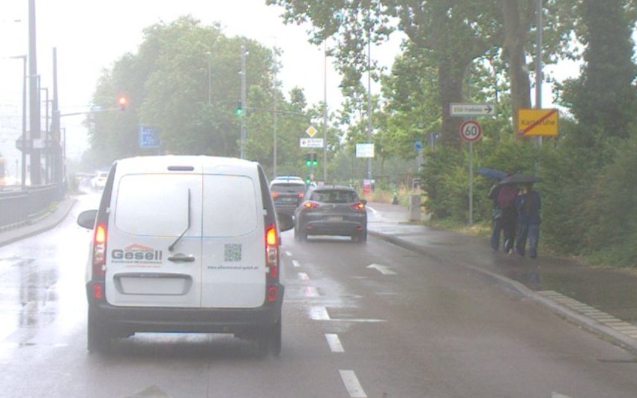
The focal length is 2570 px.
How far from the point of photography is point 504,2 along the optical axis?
66.2 metres

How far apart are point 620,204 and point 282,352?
23644mm

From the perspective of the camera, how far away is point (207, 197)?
71.7 feet

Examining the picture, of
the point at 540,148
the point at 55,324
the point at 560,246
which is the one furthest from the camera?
the point at 540,148

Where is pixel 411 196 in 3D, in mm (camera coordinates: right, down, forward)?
(2547, -55, 70787)

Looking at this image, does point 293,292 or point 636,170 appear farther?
point 636,170

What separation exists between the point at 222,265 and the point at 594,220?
27715 mm

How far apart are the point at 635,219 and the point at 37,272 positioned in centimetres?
2355

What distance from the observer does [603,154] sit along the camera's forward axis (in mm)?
50290

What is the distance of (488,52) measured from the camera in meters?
69.1

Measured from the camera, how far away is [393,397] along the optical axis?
18578mm

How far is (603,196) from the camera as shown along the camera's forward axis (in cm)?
4835

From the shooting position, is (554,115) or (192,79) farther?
(554,115)

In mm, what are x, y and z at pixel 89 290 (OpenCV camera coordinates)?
(-1946, 776, 21802)

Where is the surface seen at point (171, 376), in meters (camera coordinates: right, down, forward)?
(-1.24, 1.49, 21.72)

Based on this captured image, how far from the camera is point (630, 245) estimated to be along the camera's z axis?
4402 cm

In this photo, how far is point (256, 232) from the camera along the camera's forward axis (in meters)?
21.9

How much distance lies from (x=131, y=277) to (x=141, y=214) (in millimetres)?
544

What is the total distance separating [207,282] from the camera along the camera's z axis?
858 inches

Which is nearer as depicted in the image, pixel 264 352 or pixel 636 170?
pixel 264 352

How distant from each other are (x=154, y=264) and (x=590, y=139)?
101 feet

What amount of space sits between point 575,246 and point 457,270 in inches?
189

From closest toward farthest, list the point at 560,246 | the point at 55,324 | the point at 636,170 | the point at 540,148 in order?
the point at 55,324, the point at 636,170, the point at 560,246, the point at 540,148
